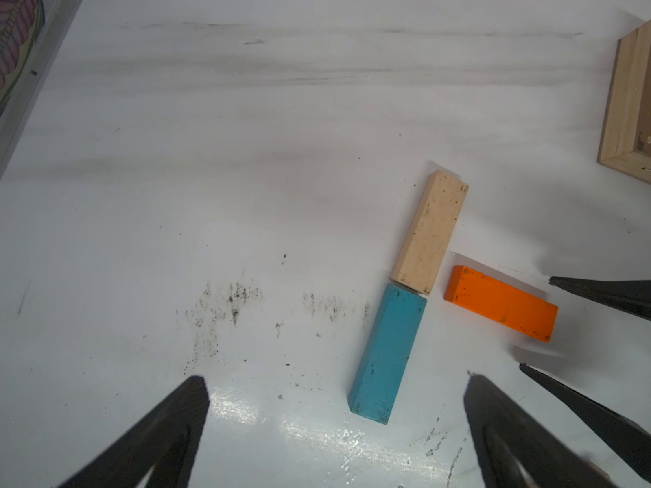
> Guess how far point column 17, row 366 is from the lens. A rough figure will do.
0.19 m
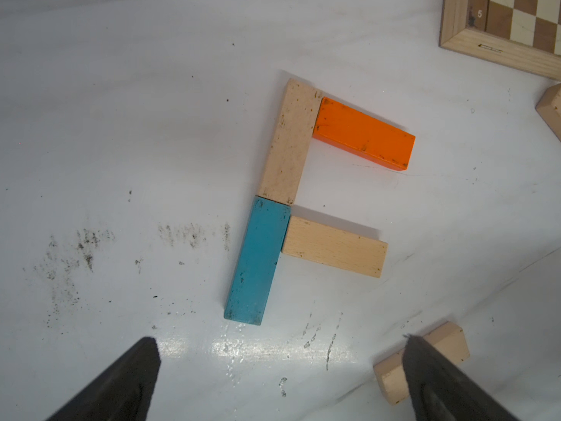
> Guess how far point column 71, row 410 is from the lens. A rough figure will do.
0.06 m
